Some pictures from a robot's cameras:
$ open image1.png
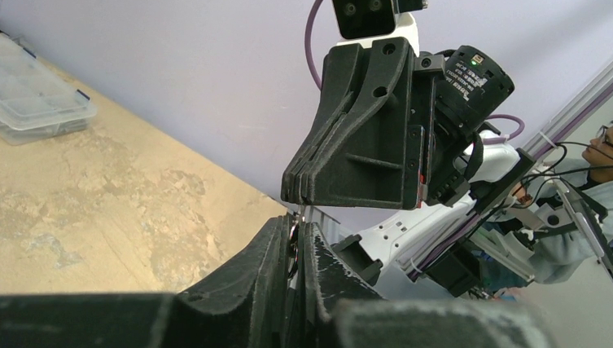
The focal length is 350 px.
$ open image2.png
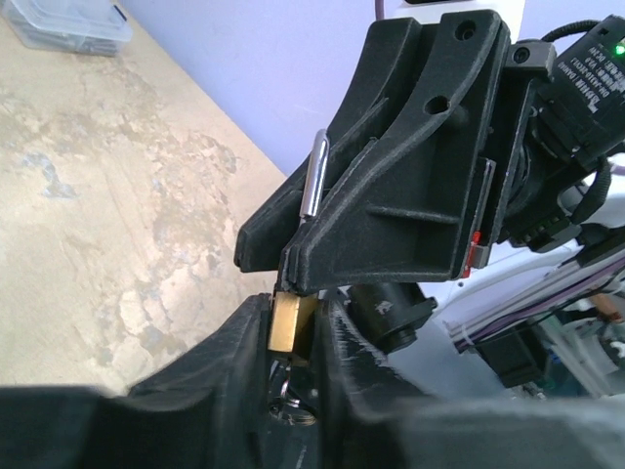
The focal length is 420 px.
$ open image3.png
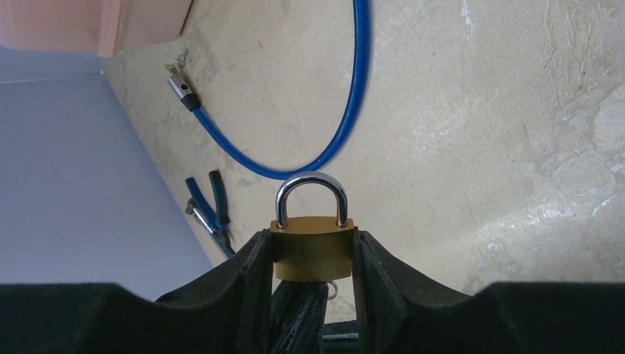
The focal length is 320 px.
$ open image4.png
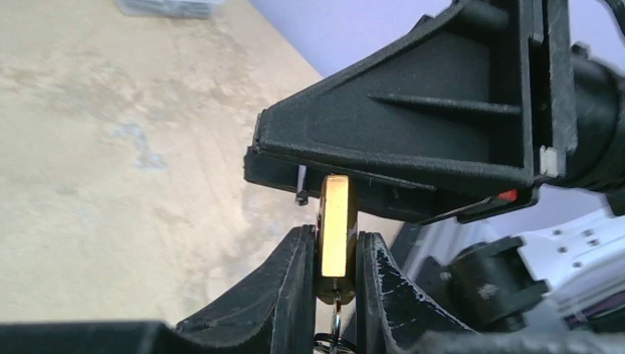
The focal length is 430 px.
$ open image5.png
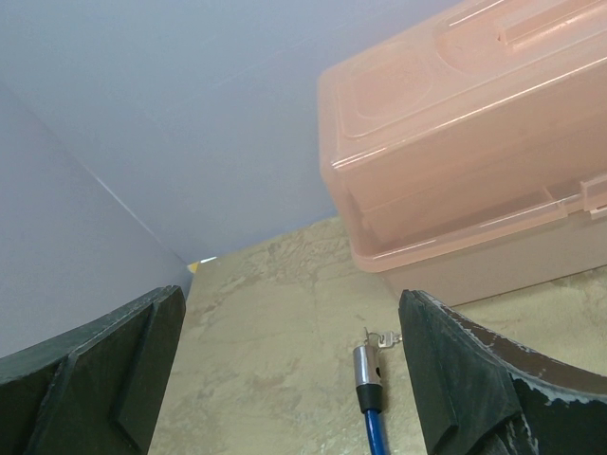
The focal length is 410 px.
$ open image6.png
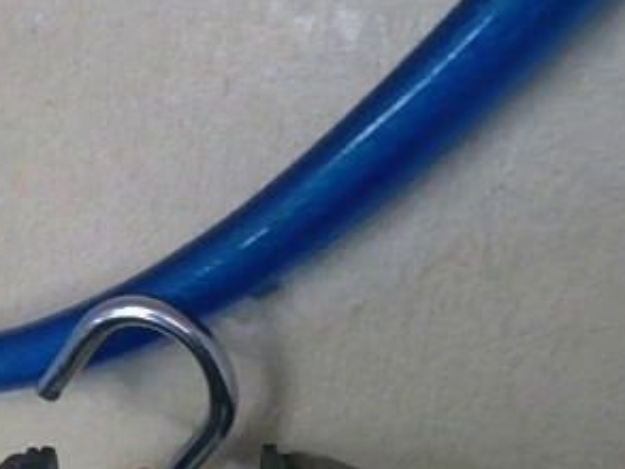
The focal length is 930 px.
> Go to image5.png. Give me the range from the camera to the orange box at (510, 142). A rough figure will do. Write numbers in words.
Two hundred seventy-four millimetres
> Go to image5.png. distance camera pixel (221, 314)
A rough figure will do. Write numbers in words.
Five hundred seventy-three millimetres
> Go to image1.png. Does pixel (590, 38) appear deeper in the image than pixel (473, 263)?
No
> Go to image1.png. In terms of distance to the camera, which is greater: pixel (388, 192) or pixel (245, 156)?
Pixel (245, 156)
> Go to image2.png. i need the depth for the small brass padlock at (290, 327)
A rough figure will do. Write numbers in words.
One hundred nineteen millimetres
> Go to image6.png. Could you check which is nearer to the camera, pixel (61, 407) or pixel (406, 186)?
Pixel (406, 186)
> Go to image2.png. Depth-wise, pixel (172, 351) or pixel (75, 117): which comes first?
Pixel (172, 351)
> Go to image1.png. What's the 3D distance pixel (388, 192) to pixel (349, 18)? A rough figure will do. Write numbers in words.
One hundred twenty-eight millimetres
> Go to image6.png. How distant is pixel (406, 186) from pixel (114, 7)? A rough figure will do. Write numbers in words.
Sixty millimetres
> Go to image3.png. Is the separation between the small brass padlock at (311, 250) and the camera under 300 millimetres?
Yes
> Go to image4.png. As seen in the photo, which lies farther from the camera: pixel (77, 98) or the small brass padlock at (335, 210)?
Pixel (77, 98)
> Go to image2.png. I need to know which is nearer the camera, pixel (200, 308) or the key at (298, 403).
The key at (298, 403)
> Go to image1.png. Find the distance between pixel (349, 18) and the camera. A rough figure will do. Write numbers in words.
Two hundred forty-three millimetres
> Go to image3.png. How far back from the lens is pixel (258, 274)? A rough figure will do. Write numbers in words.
One hundred fourteen millimetres
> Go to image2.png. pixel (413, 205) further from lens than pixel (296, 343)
Yes
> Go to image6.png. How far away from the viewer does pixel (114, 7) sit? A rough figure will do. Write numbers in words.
One hundred fifty-six millimetres
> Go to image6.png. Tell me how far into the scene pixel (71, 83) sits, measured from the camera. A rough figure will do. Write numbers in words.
One hundred sixty-two millimetres
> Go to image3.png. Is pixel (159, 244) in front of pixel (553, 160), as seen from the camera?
No
